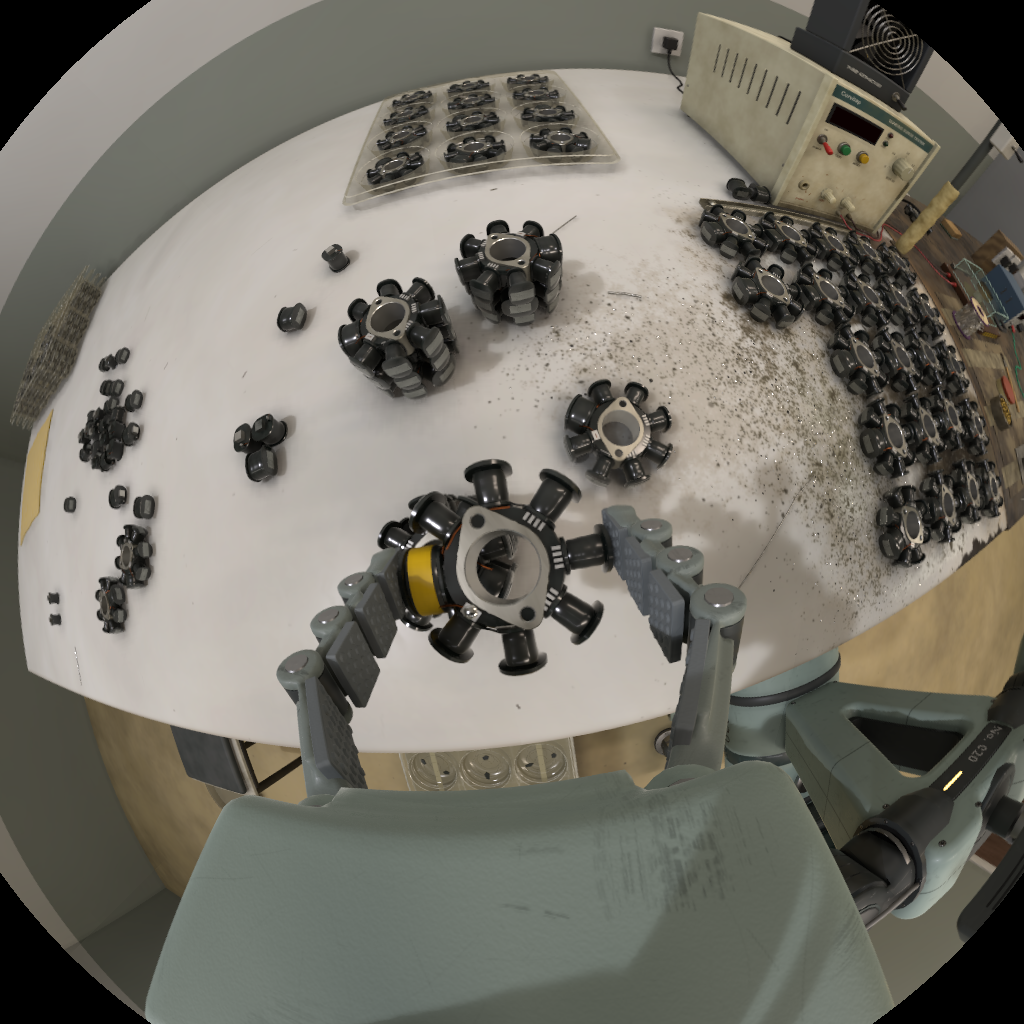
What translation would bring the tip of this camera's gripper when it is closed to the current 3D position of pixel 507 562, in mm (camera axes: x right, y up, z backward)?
(0, -18, -144)

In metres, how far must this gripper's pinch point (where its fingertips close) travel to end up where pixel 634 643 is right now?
0.180

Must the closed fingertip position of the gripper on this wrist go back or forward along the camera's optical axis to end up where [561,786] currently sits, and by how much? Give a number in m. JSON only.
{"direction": "back", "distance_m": 0.108}

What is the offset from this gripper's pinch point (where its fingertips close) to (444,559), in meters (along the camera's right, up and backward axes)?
(-0.024, 0.002, 0.000)

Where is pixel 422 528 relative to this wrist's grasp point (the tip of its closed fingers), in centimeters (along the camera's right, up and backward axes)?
(-3.6, 1.4, -1.4)

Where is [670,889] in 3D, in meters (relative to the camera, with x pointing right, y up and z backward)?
(0.015, -0.036, -0.021)

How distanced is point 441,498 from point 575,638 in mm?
82

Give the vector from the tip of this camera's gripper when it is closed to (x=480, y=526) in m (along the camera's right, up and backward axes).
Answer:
(-0.009, 0.015, -0.001)

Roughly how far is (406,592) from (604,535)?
3.21 inches

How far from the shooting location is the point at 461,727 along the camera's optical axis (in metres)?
0.276

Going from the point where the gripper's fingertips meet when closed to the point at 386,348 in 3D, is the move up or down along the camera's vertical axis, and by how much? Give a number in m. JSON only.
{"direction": "up", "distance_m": 0.141}

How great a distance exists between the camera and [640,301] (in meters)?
0.315

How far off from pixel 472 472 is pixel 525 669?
0.082m

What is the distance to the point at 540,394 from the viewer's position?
309 millimetres

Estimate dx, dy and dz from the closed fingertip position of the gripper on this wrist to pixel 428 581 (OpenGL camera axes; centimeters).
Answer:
(-3.0, -0.6, 0.3)

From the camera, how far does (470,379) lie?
0.318 meters

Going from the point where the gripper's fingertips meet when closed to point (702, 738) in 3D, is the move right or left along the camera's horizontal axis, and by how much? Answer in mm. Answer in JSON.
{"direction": "right", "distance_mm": 38}

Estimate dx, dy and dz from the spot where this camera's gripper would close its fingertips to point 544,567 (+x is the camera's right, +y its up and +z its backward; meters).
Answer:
(0.016, 0.000, 0.006)

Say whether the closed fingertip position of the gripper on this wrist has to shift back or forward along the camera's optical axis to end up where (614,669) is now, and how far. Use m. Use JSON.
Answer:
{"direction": "forward", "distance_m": 0.124}

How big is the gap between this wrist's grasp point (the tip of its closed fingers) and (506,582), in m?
0.068
